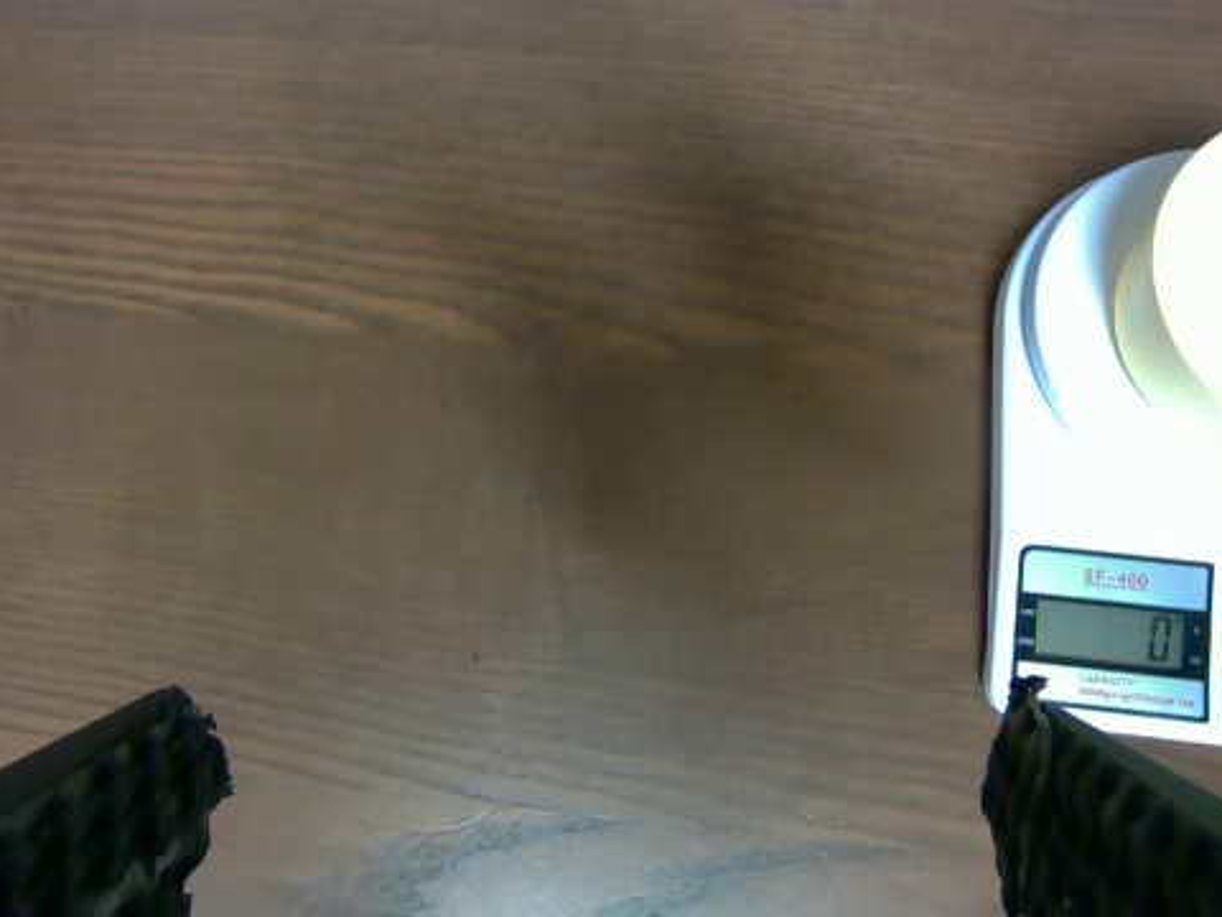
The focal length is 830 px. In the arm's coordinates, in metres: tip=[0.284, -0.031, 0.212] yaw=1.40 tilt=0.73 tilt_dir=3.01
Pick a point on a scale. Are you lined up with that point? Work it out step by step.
Scale: pixel (1205, 546)
Where the gripper would land, going straight down: (623, 706)
Offset right in the picture: about 0.206 m
Offset up in the picture: about 0.057 m
Picture right, in the arm's axes = (cos(yaw), sin(yaw)) = (cos(1.40), sin(1.40)) = (0.170, 0.985)
Picture up, in the arm's axes = (-sin(yaw), cos(yaw)) = (-0.985, 0.170)
Move = offset right * picture right + offset up * picture up = 0.206 * (0.170, 0.985) + 0.057 * (-0.985, 0.170) = (-0.021, 0.213) m
Goal = tip + move = (0.284, -0.031) + (-0.021, 0.213) = (0.263, 0.182) m
Distance to move = sqrt((-0.021)^2 + 0.213^2) = 0.214 m
Lined up (within 0.02 m)? 0.214 >= 0.02, so no
